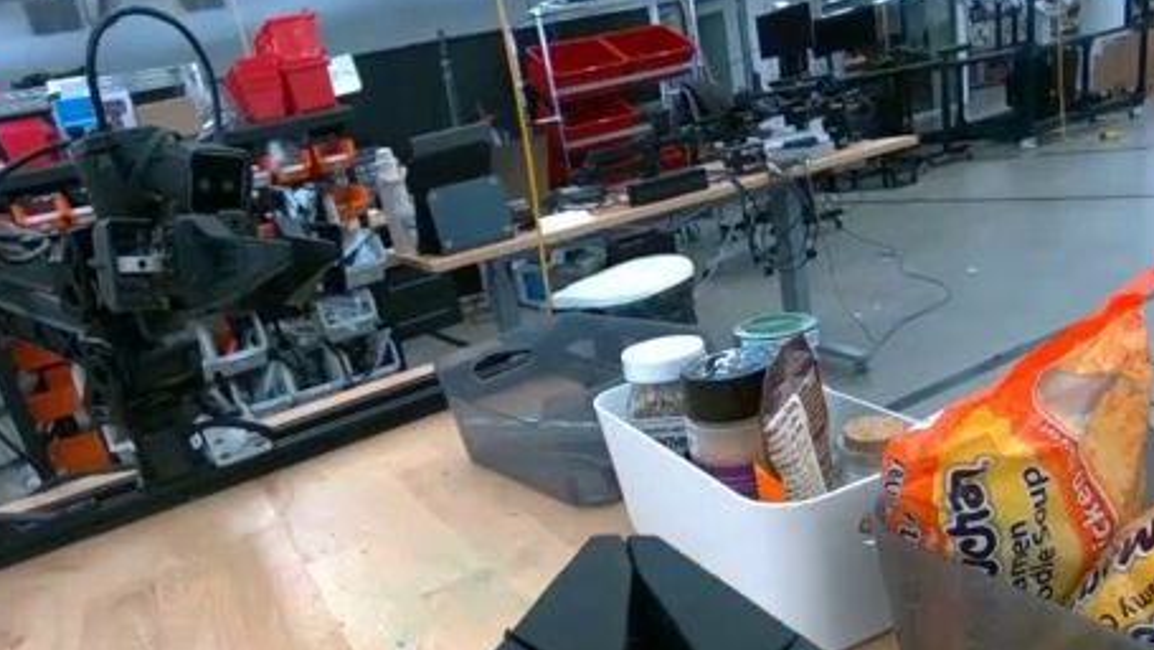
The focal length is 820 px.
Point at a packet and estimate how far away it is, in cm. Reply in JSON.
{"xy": [795, 455], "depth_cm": 36.1}
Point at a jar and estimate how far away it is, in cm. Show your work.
Pixel: (726, 374)
Opposite edges: (689, 417), (760, 424)
Apparent size = sqrt((760 - 689)^2 + (424 - 417)^2) = 71 px
Physical size: about 3.2 cm
Distance = focal length * physical size / apparent size = 820 * 3.2 / 71 = 37.0 cm
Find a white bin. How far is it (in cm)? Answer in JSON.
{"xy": [787, 552], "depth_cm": 33.6}
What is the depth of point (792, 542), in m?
0.33
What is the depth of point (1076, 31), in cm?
448.9
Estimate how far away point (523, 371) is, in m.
0.60
